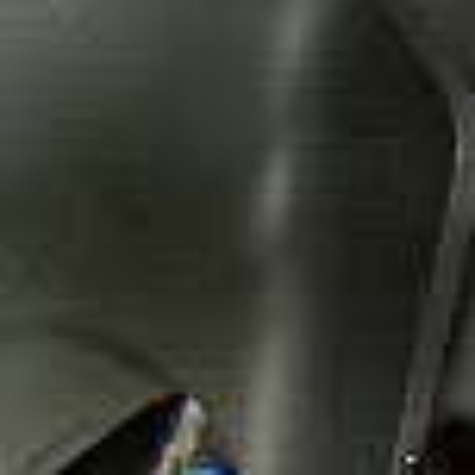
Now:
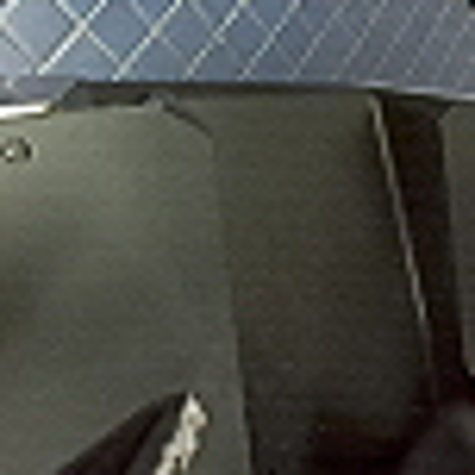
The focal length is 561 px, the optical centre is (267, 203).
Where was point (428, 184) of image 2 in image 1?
out of view
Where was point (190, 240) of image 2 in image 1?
out of view
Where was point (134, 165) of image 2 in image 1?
out of view
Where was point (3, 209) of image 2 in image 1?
out of view
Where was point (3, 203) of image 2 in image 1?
out of view
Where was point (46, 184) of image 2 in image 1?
out of view
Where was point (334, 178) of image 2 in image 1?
out of view
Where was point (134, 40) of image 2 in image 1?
out of view
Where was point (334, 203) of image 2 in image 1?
out of view
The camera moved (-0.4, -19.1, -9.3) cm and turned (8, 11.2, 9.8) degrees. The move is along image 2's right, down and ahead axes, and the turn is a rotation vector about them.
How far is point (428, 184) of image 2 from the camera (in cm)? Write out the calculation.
Match in image 1: out of view, so can't triangulate
Depth by eye ≈ 41.2 cm
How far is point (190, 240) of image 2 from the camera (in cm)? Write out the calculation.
Match in image 1: out of view, so can't triangulate
Depth by eye ≈ 26.9 cm
